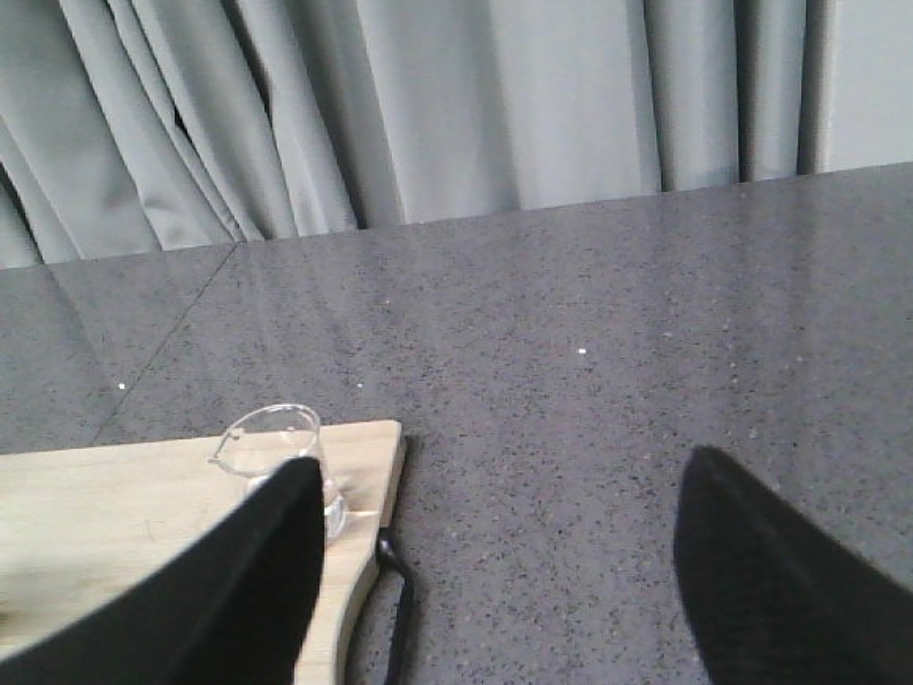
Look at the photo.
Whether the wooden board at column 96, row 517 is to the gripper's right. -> No
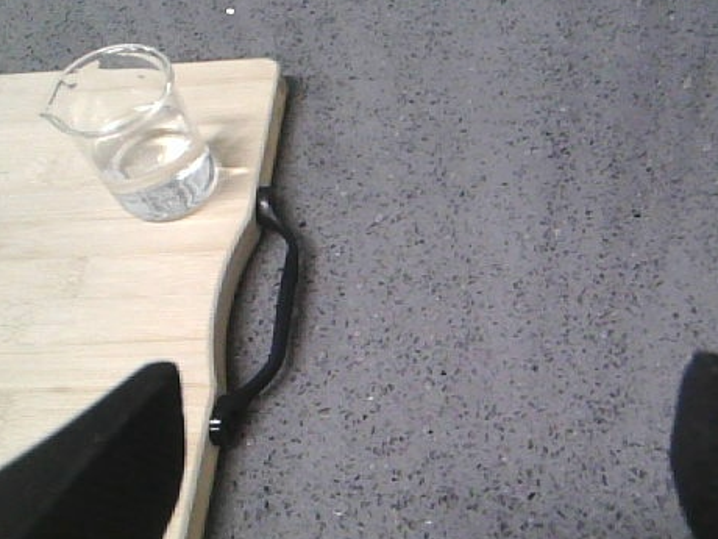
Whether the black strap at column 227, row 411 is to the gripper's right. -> No
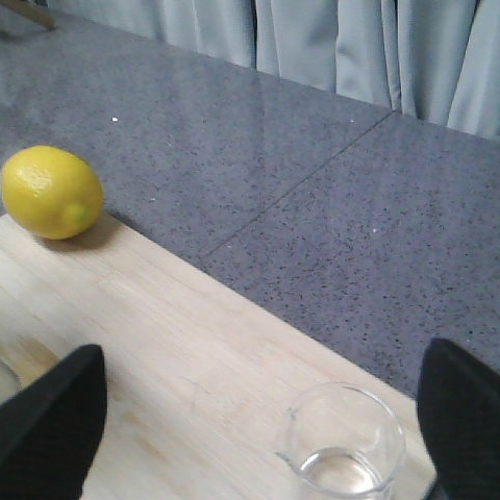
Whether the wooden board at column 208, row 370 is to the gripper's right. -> No
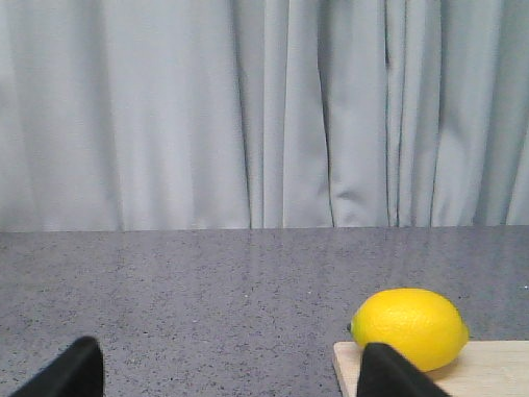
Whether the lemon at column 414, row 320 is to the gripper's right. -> Yes
